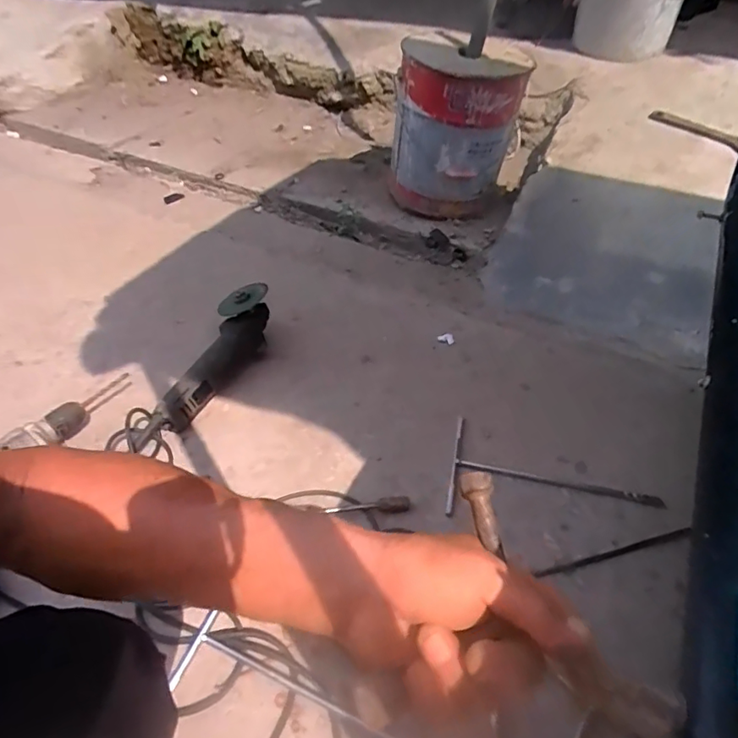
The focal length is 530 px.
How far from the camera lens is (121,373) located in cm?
91.5

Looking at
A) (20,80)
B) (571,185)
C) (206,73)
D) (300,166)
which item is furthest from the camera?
(206,73)

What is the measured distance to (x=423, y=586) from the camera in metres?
0.277

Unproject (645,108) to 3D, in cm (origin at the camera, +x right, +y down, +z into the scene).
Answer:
(71.6, -67.4, 138.4)

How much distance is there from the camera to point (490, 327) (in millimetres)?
1081

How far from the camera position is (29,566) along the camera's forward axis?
328mm

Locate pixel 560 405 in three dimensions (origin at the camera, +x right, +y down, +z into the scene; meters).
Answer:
(0.326, 0.062, 0.910)

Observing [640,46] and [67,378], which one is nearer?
[67,378]

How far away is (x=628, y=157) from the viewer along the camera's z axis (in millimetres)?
1304

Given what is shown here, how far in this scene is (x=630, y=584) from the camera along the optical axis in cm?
68.4

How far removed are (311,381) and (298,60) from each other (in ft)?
4.568

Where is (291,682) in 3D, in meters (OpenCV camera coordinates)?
(-0.086, 0.347, 0.593)

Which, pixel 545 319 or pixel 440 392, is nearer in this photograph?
pixel 440 392

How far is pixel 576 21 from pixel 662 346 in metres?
1.179

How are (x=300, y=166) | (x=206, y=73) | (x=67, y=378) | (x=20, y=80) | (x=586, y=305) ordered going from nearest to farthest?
(x=67, y=378)
(x=586, y=305)
(x=300, y=166)
(x=20, y=80)
(x=206, y=73)

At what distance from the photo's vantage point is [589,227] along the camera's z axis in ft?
3.798

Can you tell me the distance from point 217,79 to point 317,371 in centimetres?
168.8

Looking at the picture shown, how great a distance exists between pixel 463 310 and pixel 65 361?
775mm

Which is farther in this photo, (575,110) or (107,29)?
(107,29)

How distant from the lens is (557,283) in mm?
1110

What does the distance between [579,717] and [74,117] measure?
228.9 centimetres

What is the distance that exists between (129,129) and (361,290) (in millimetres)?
1080

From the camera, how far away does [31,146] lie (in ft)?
5.623
